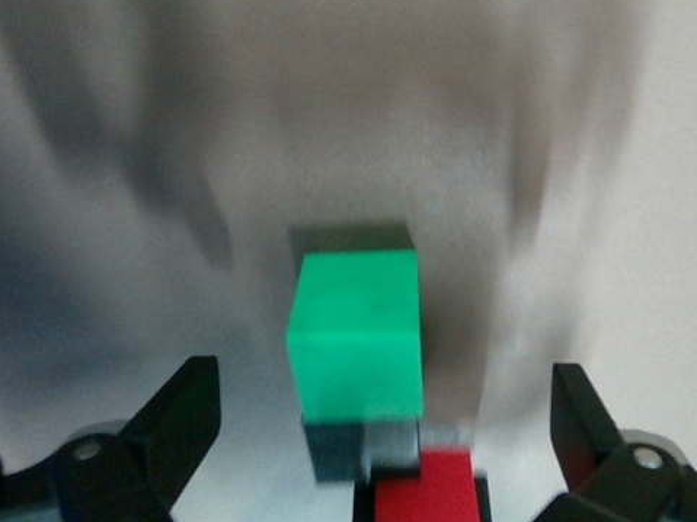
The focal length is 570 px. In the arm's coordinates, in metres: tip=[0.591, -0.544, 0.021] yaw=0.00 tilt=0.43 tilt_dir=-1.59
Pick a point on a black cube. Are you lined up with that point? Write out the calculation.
Black cube: pixel (335, 447)
Where the gripper would land: (386, 396)
Gap right in the image ≈ -0.015 m
Gap up in the image ≈ -0.014 m
Image right, in the arm's axes = (cos(yaw), sin(yaw)) = (cos(0.00), sin(0.00)) = (1.000, 0.000)
Image up, in the arm's axes = (-sin(yaw), cos(yaw)) = (0.000, 1.000)
Move = gap right × image right + gap up × image up = -0.015 × (1.000, 0.000) + (-0.014) × (0.000, 1.000) = (-0.015, -0.014) m
Goal = tip + move = (0.591, -0.544) + (-0.015, -0.014) = (0.576, -0.558) m
Distance to move = √((-0.015)² + (-0.014)²) = 0.021 m
Lined up (within 0.02 m)? 0.021 ≥ 0.02, so no
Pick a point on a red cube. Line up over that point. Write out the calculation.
Red cube: pixel (425, 490)
Where the gripper would land: (386, 396)
Gap right in the image ≈ 0.011 m
Gap up in the image ≈ -0.035 m
Image right, in the arm's axes = (cos(yaw), sin(yaw)) = (cos(0.00), sin(0.00)) = (1.000, 0.000)
Image up, in the arm's axes = (-sin(yaw), cos(yaw)) = (0.000, 1.000)
Move = gap right × image right + gap up × image up = 0.011 × (1.000, 0.000) + (-0.035) × (0.000, 1.000) = (0.011, -0.035) m
Goal = tip + move = (0.591, -0.544) + (0.011, -0.035) = (0.602, -0.579) m
Distance to move = √(0.011² + (-0.035)²) = 0.037 m
Already lined up (within 0.02 m)? 0.037 ≥ 0.02, so no
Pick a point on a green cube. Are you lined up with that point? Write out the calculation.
Green cube: pixel (357, 330)
Where the gripper would land: (386, 396)
Gap right in the image ≈ -0.005 m
Gap up in the image ≈ 0.030 m
Image right, in the arm's axes = (cos(yaw), sin(yaw)) = (cos(0.00), sin(0.00)) = (1.000, 0.000)
Image up, in the arm's axes = (-sin(yaw), cos(yaw)) = (0.000, 1.000)
Move = gap right × image right + gap up × image up = -0.005 × (1.000, 0.000) + 0.030 × (0.000, 1.000) = (-0.005, 0.030) m
Goal = tip + move = (0.591, -0.544) + (-0.005, 0.030) = (0.586, -0.514) m
Distance to move = √((-0.005)² + 0.030²) = 0.030 m
Lined up (within 0.02 m)? 0.030 ≥ 0.02, so no
